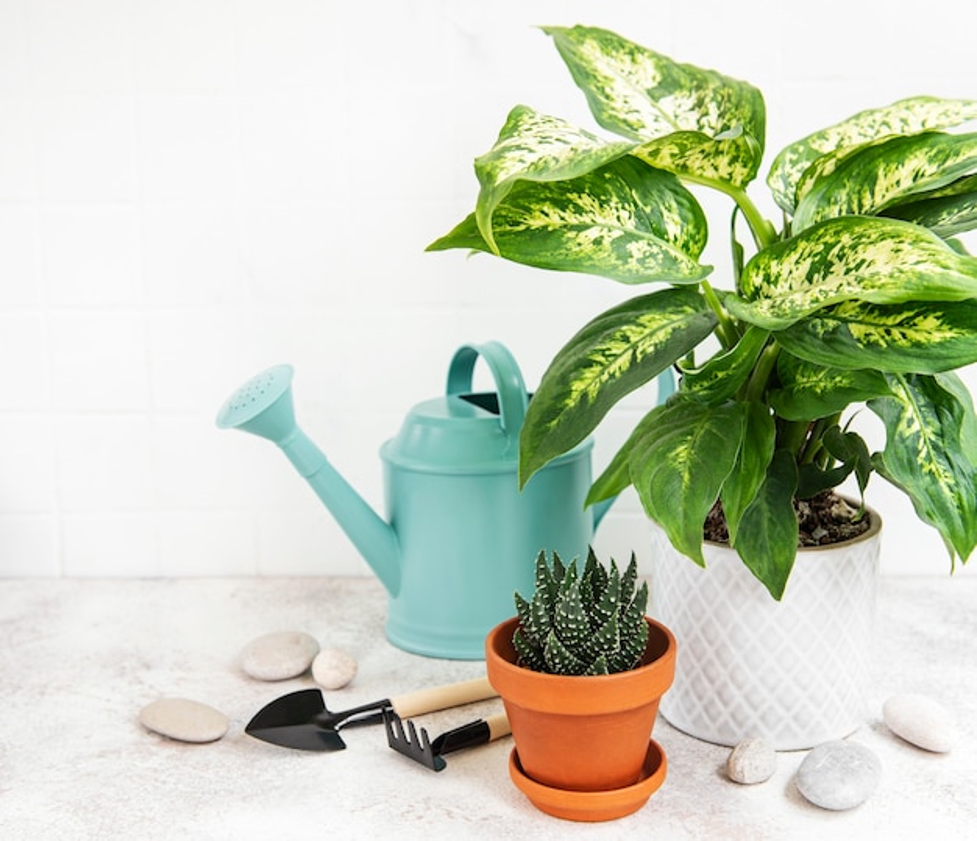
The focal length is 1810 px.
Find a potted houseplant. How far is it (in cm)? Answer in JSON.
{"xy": [582, 690], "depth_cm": 104.6}
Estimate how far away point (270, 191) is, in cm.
143.9
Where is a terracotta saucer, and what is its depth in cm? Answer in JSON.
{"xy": [593, 798], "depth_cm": 106.9}
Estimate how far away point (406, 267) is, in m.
1.45
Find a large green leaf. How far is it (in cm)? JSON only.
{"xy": [598, 227], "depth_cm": 104.1}
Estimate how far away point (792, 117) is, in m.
1.41
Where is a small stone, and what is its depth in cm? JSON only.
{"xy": [183, 720], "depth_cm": 118.1}
